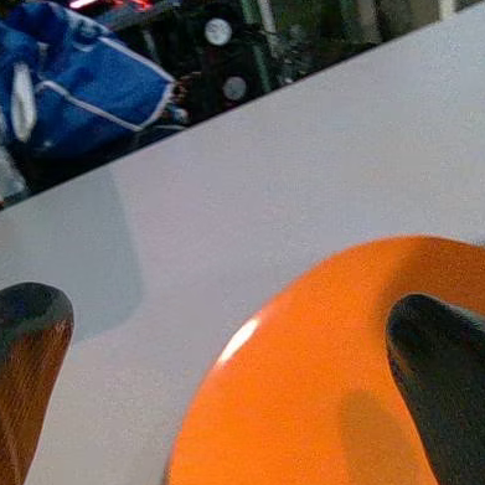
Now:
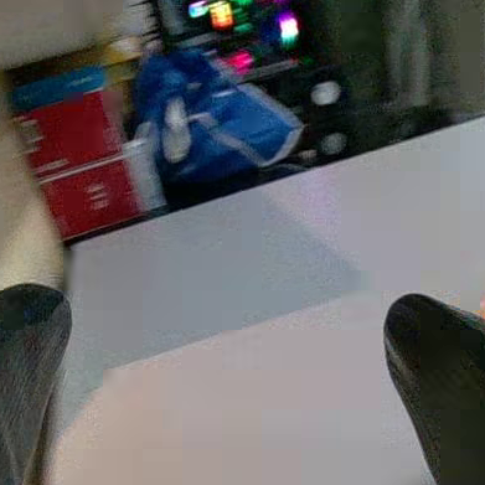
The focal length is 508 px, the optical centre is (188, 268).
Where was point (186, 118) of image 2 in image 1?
[32, 88]
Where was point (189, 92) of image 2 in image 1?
[41, 53]
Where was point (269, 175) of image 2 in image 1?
[144, 140]
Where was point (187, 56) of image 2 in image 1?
[32, 10]
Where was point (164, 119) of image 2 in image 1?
[11, 90]
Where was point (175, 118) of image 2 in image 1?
[19, 89]
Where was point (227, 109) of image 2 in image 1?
[82, 71]
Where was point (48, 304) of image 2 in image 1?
on the gripper
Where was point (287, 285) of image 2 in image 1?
hidden
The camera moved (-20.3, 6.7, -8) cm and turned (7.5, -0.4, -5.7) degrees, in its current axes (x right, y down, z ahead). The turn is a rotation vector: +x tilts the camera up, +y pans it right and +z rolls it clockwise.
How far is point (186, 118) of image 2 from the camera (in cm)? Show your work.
In image 1: (32, 88)
Lens distortion: small
With the camera's turn undone = (32, 88) rotated by (-7.5, 0.4, 5.7) degrees = (56, 146)
Parallax in x = 56 - 186 = -130 px
Pixels from centre = 56 - 188 = -132 px
Depth = (focal length * move right - pixels from centre * move ahead) / parallax = (508 * (-20.3) - (-132) * (-8)) / (-130) = (-10312.4 - 1056) / (-130) = -11368.4 / (-130) = 87.4 cm
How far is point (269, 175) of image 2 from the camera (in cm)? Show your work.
In image 1: (144, 140)
Lens distortion: small
With the camera's turn undone = (144, 140) rotated by (-7.5, 0.4, 5.7) degrees = (158, 205)
Parallax in x = 158 - 269 = -111 px
Pixels from centre = 158 - 188 = -30 px
Depth = (focal length * move right - pixels from centre * move ahead) / parallax = (508 * (-20.3) - (-30) * (-8)) / (-111) = (-10312.4 - 240) / (-111) = -10552.4 / (-111) = 95.1 cm
